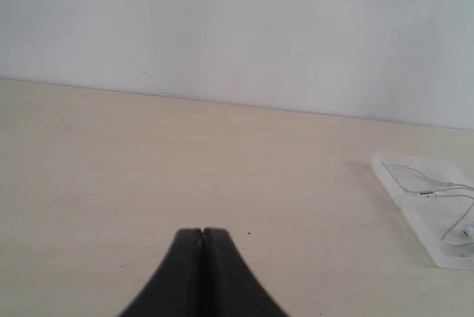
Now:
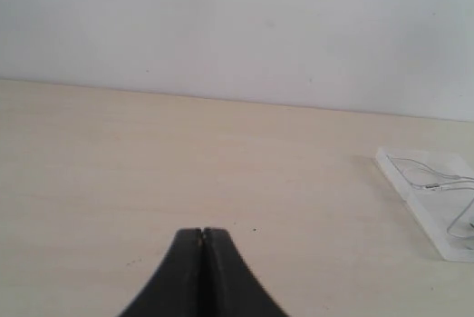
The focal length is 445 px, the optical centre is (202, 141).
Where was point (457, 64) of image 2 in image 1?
[453, 73]
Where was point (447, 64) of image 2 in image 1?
[443, 73]
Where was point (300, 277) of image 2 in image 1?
[294, 282]
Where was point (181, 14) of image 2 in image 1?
[180, 18]
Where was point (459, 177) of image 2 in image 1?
[454, 185]
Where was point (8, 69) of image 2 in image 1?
[6, 69]
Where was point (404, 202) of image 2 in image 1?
[399, 208]
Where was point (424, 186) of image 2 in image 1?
[418, 193]
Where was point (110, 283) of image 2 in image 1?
[104, 285]
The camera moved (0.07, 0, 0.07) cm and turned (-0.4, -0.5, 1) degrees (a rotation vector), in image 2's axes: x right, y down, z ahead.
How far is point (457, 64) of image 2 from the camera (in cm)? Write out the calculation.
In image 1: (453, 73)
Lens distortion: small
Corrected for the turn = (453, 73) rotated by (0.4, 0.5, -1) degrees = (457, 65)
Disparity in y = 65 - 64 = 1 px, too small to triangulate
Depth ≈ 70.7 cm
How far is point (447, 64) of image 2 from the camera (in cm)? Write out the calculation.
In image 1: (443, 73)
Lens distortion: small
Corrected for the turn = (443, 73) rotated by (0.4, 0.5, -1) degrees = (447, 65)
Disparity in y = 65 - 64 = 1 px, too small to triangulate
Depth ≈ 70.7 cm
